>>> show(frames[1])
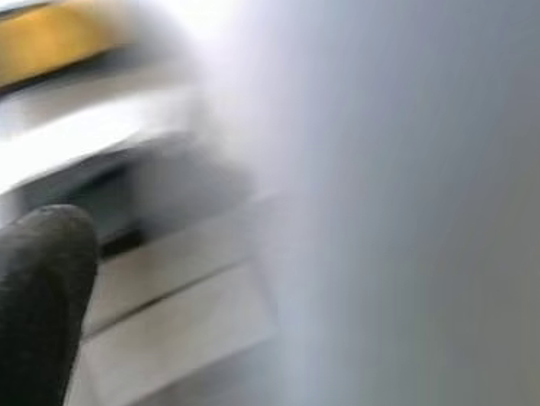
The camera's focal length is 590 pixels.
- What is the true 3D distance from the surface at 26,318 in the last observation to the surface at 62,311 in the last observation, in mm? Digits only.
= 8
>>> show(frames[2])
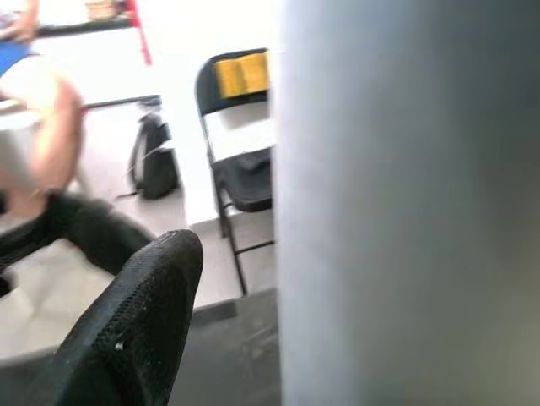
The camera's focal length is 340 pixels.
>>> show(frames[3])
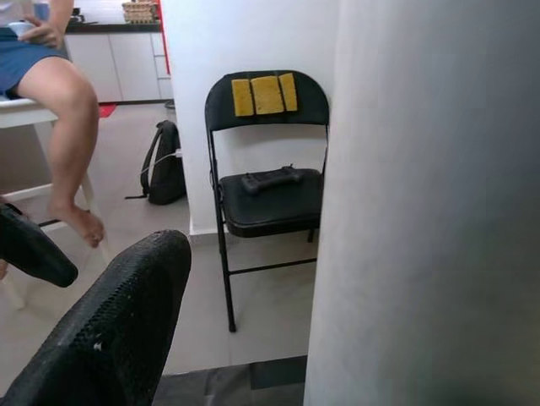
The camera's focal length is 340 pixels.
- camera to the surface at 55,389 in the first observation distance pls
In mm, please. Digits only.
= 77
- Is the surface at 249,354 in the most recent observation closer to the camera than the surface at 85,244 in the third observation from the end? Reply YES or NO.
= NO
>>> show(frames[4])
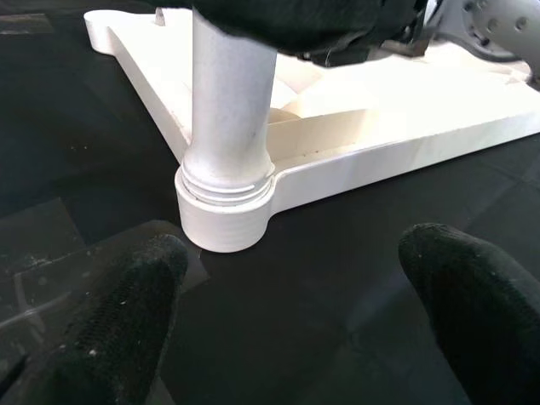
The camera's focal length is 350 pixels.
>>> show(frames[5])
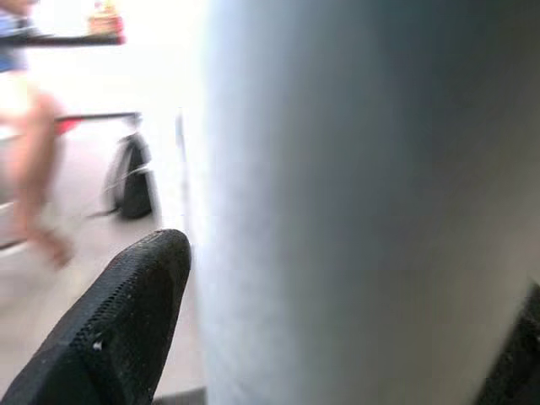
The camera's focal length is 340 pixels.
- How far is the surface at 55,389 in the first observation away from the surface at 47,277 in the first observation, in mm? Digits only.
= 14
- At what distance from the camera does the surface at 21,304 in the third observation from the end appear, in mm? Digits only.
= 1009
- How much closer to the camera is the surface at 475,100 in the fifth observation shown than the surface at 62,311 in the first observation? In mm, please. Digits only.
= 46
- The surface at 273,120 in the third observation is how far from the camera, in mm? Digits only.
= 1000
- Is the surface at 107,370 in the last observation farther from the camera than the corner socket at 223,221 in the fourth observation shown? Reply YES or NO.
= NO
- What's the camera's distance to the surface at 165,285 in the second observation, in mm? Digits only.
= 76
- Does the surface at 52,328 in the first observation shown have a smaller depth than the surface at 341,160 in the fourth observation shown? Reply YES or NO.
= YES
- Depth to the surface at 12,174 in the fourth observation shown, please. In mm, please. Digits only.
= 226
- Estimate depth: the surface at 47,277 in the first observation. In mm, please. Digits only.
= 79
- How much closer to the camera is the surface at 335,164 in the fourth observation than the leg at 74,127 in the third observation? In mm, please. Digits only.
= 666
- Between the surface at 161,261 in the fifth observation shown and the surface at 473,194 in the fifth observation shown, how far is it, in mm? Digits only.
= 63
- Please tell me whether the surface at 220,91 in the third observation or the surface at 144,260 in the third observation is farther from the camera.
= surface at 220,91 in the third observation
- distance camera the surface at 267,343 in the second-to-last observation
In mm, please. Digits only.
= 167
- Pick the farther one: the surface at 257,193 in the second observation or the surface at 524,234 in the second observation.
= surface at 257,193 in the second observation
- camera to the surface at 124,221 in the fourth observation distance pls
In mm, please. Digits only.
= 207
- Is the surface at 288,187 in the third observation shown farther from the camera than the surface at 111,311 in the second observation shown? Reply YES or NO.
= YES
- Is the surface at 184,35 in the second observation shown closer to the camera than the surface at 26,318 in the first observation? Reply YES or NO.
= NO
